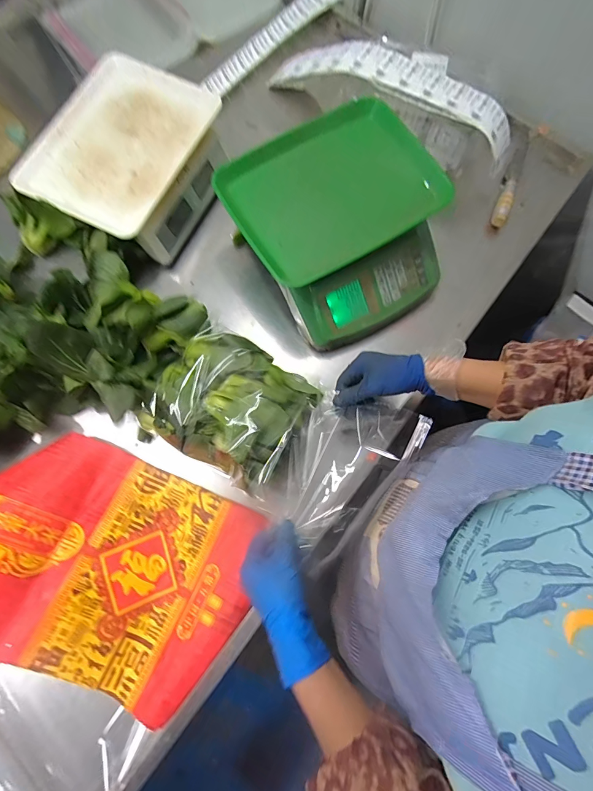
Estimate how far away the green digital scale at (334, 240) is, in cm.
54.0
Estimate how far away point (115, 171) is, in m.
0.530
